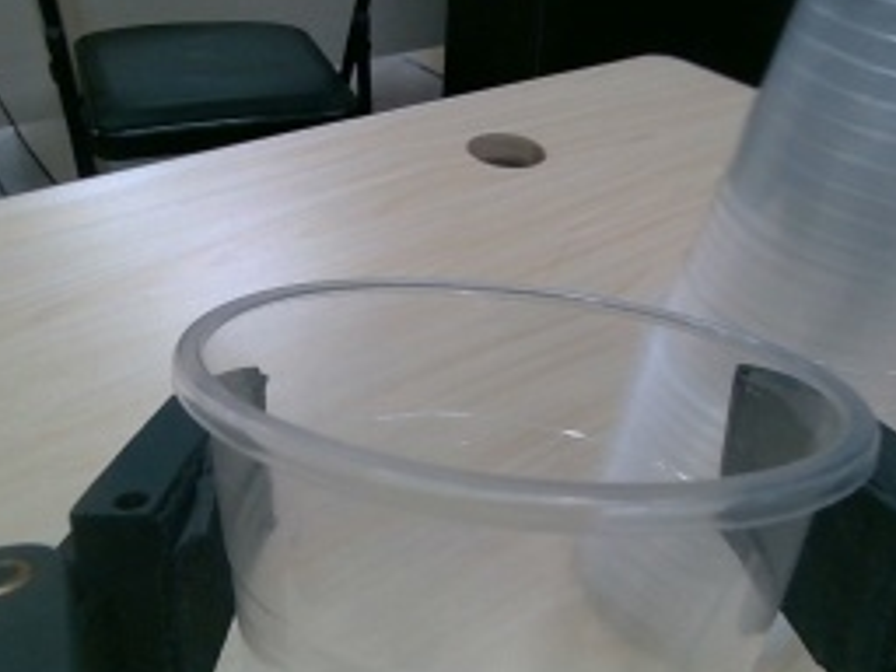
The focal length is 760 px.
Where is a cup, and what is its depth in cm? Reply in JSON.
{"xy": [509, 558], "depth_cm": 6.0}
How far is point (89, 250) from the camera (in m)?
0.36
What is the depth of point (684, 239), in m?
0.40
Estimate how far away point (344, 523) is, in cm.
6.3
